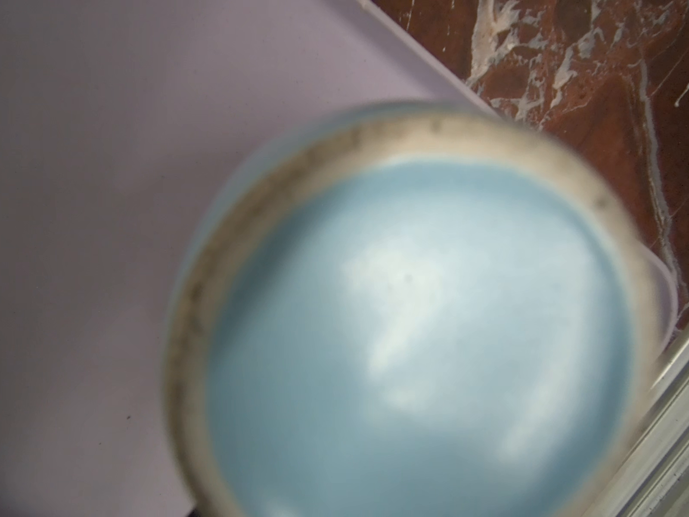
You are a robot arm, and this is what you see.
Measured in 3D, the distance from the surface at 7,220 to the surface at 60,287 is 3.2 centimetres.
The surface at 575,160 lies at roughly 14.5 centimetres from the camera.
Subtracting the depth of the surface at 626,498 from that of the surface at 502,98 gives -5.2 centimetres.
